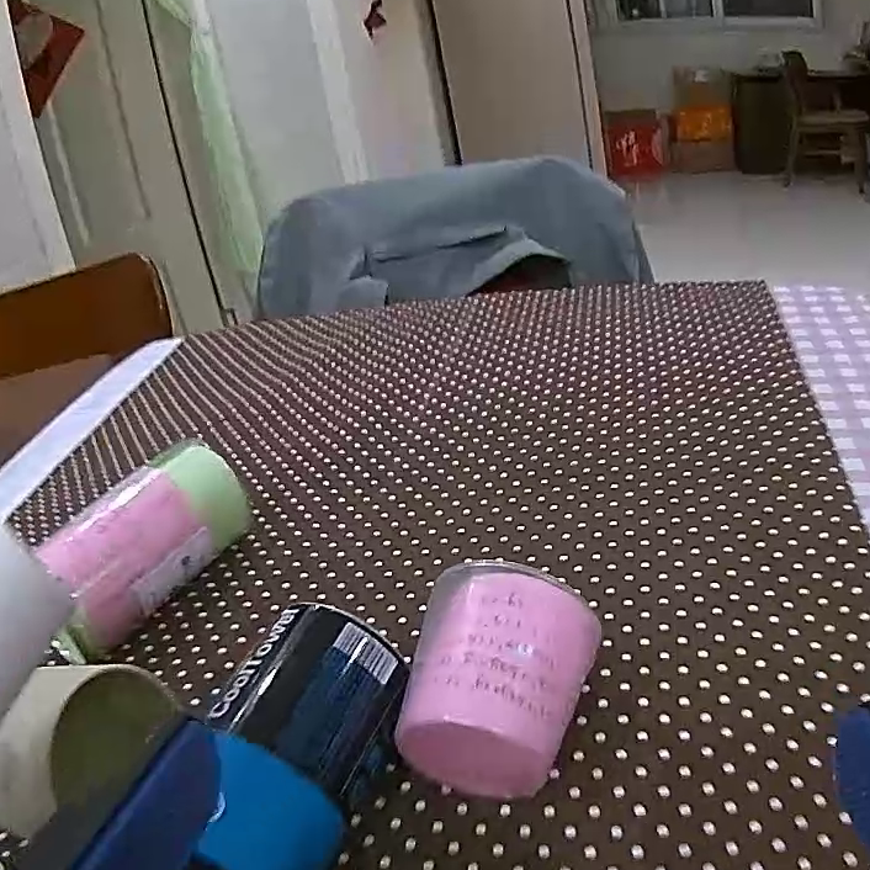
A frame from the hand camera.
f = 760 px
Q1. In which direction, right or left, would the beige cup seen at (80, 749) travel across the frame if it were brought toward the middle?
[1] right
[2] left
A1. [1]

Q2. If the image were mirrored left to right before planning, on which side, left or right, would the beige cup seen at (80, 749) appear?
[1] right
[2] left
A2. [1]

